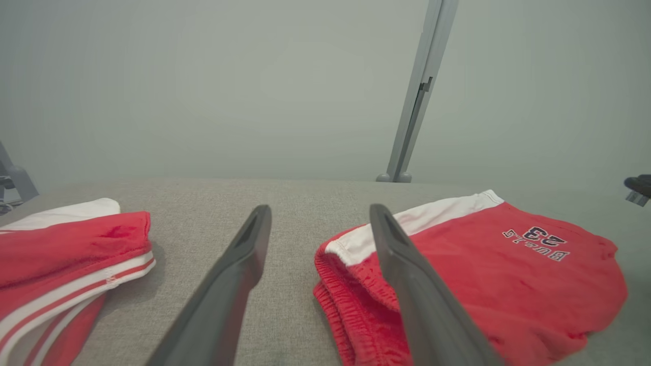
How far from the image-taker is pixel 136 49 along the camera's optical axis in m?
0.487

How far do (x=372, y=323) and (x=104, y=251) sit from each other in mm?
185

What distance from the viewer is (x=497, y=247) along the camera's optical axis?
0.800 ft

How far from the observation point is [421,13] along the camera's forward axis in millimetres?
525

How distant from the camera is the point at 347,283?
0.175 metres

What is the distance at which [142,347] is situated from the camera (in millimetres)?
156

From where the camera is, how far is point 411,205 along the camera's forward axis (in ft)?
1.125

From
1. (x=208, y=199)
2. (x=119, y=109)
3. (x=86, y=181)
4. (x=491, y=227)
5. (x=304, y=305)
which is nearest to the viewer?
(x=304, y=305)

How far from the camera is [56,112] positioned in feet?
1.706

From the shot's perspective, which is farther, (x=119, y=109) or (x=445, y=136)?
(x=445, y=136)

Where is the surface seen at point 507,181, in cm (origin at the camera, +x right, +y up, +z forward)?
(59.3, 3.8, 80.4)

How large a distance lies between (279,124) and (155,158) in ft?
1.040

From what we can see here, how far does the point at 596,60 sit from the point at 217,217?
0.983 meters

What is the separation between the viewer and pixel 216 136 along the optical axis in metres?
0.602

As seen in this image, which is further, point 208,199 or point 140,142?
point 140,142

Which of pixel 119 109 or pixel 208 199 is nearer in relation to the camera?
pixel 208 199

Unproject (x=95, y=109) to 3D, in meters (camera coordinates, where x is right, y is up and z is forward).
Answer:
(-0.508, 0.184, 0.531)

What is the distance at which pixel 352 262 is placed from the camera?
0.579ft

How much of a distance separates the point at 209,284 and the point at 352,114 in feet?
1.977

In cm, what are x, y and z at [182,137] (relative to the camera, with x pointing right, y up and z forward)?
(-34.2, 13.2, 59.1)

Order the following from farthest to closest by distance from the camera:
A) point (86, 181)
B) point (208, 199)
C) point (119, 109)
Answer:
point (86, 181), point (119, 109), point (208, 199)

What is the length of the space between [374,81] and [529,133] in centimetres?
51.0

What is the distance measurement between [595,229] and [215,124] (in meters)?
0.723
